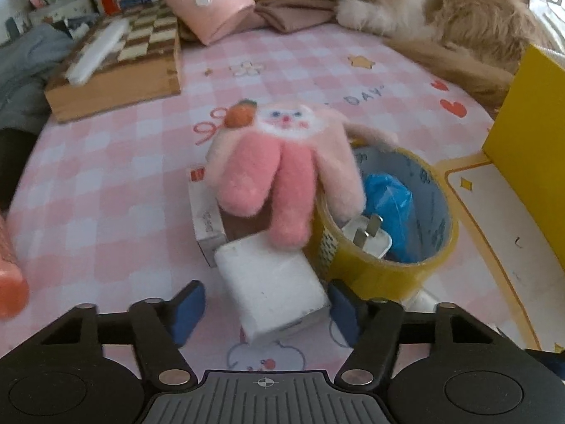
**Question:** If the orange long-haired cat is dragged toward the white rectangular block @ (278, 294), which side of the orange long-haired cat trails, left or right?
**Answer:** Right

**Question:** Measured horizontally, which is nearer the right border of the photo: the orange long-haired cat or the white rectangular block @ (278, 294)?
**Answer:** The orange long-haired cat

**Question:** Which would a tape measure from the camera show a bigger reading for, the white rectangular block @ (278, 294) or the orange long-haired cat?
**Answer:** The orange long-haired cat

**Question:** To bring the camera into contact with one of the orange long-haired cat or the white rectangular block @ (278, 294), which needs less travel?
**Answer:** The white rectangular block

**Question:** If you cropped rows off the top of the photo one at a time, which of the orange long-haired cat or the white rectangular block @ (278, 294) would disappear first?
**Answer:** The orange long-haired cat

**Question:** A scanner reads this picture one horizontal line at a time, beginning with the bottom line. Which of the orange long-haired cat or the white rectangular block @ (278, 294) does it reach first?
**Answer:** The white rectangular block

